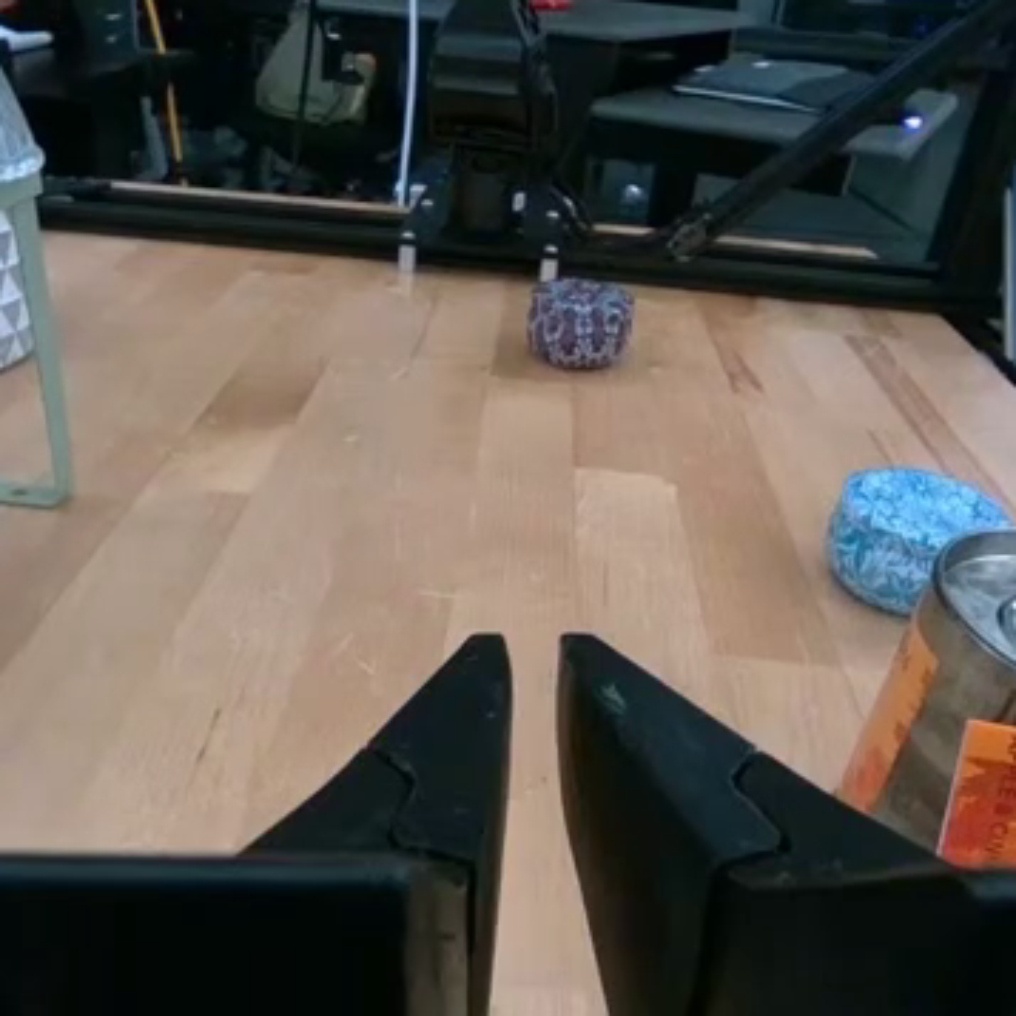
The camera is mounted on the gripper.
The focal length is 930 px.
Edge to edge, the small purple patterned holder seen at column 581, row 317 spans 58 millimetres.
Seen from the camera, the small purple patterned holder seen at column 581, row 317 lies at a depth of 529 millimetres.
